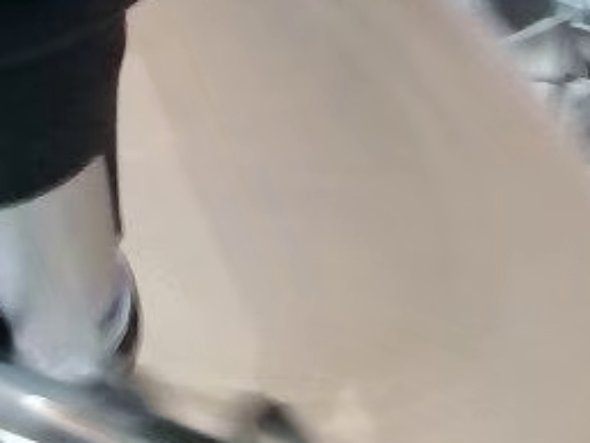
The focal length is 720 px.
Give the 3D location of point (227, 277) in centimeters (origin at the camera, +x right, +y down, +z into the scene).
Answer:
(-1.5, 1.2, 16.5)

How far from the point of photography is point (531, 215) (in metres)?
0.138

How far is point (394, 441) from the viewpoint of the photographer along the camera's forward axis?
0.609 ft

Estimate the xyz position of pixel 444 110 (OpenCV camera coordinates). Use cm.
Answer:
(2.6, -2.0, 12.4)

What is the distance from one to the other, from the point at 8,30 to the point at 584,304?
12.7cm

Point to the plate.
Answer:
(371, 236)

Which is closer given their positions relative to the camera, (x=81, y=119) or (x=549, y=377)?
(x=81, y=119)

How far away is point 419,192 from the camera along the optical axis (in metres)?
0.139

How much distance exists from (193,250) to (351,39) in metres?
0.067

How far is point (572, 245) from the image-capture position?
141 millimetres

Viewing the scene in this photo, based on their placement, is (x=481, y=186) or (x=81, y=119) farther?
(x=481, y=186)

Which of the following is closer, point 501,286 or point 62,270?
point 62,270

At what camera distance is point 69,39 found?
6.8 cm

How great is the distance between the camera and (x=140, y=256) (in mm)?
167

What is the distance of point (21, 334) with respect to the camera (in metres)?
0.104

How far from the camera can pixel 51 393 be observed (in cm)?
15.8

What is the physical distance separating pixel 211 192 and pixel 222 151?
0.45 inches

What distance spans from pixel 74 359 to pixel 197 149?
0.049 meters
